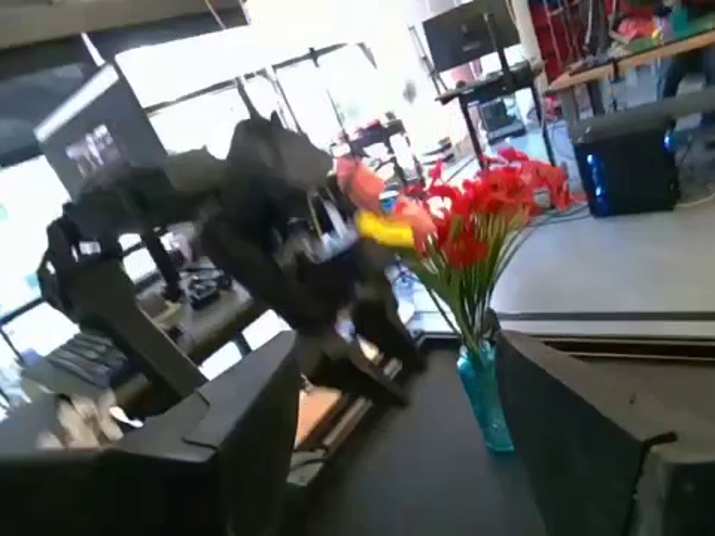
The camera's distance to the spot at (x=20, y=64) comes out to 3.11 metres.
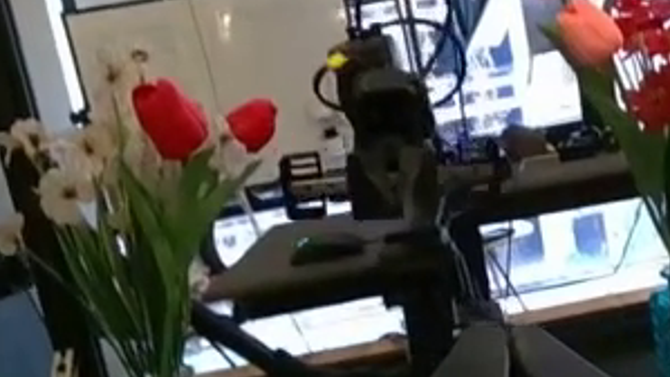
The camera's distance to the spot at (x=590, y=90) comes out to 0.49 metres.
